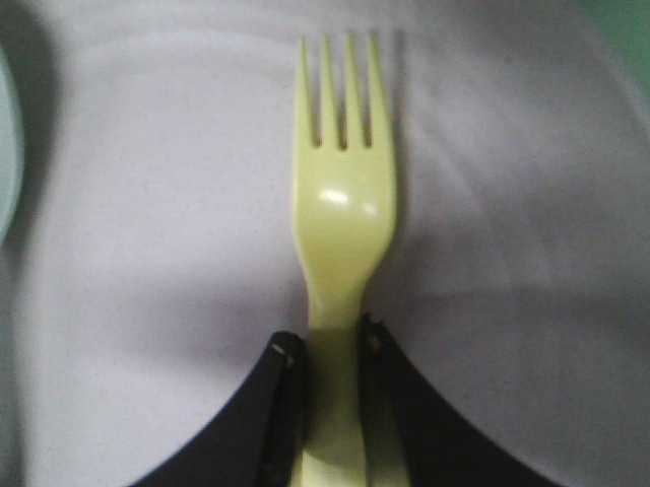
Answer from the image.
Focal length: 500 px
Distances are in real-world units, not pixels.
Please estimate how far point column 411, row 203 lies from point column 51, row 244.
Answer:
9.3 centimetres
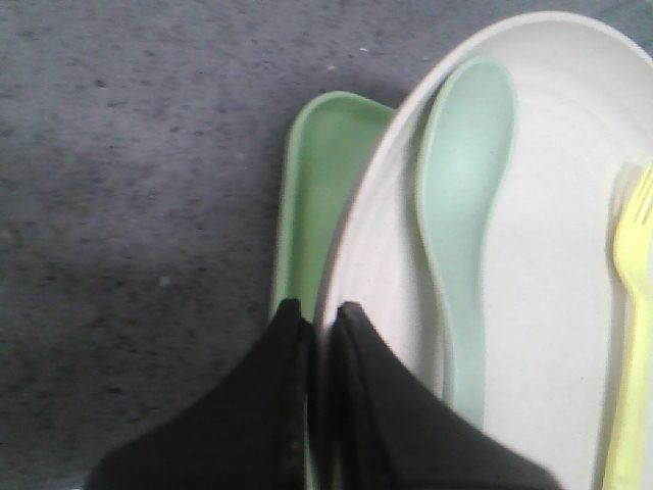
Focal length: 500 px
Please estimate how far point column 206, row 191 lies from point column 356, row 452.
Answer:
14.6 centimetres
